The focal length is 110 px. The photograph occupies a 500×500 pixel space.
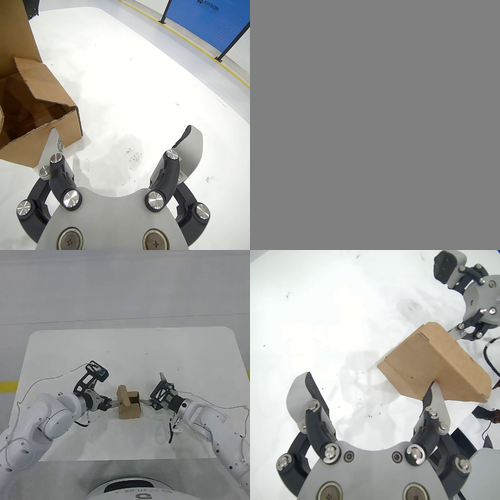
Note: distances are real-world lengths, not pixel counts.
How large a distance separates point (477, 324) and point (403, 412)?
201 mm

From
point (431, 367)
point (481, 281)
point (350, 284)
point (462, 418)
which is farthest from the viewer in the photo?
point (462, 418)

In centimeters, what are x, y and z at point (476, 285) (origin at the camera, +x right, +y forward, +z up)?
(15.2, 15.8, 13.4)

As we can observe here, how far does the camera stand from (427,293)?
0.861 ft

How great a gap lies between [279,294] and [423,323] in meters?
0.31

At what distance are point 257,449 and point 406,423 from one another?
30.6cm

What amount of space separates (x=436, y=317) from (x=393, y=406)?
227 millimetres

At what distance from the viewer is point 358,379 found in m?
0.23

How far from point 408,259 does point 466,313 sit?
0.21 meters

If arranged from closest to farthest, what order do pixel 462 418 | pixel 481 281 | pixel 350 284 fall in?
pixel 481 281 < pixel 350 284 < pixel 462 418

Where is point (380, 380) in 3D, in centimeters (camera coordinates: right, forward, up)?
(1.2, 23.6, -1.1)

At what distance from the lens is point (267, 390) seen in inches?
7.93

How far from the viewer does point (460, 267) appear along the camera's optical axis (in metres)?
0.16

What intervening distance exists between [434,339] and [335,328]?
19.7cm

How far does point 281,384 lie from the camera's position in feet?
0.68

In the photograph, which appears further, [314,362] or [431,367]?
[314,362]

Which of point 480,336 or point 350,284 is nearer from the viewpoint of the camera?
point 480,336

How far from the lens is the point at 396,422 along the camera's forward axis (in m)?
0.24

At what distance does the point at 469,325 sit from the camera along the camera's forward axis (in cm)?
16.8

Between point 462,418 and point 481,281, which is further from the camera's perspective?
point 462,418

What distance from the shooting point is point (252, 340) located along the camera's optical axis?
0.656ft

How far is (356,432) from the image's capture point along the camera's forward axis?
22.3 centimetres

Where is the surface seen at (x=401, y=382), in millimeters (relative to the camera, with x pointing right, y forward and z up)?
(44, 191, -13)
